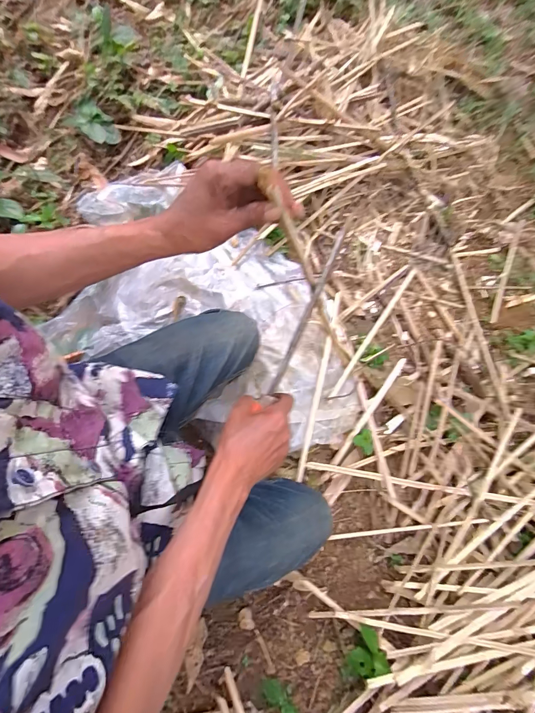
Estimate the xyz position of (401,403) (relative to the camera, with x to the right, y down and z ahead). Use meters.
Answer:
(0.263, 0.092, 0.668)

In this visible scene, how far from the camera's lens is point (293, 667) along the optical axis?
0.57m

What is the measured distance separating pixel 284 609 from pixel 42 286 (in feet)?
2.08

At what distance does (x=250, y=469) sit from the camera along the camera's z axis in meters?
0.36

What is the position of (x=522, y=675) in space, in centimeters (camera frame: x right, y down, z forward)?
(39.1, 48.9, 51.9)

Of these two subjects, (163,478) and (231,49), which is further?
(231,49)

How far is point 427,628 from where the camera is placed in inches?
21.43

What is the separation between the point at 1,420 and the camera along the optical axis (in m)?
0.18

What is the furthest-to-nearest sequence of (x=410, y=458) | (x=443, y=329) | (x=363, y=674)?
(x=443, y=329), (x=410, y=458), (x=363, y=674)

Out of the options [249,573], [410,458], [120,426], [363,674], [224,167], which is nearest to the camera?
[224,167]

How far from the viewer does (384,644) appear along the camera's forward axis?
55.9 cm

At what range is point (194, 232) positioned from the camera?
12.10 inches

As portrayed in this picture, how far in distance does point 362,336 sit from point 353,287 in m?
0.13

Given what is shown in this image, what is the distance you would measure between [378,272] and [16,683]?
32.30 inches

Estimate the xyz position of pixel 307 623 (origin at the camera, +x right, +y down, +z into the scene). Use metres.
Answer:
(0.070, 0.463, 0.588)

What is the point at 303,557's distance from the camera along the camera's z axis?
519 millimetres

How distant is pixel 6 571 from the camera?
0.15 m

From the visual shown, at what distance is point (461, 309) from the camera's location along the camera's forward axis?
0.76m

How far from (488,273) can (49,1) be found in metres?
1.51

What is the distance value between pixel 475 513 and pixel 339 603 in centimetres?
28.8

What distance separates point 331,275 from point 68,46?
0.99m

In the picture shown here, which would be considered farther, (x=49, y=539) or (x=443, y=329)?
(x=443, y=329)

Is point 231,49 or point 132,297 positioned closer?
point 132,297
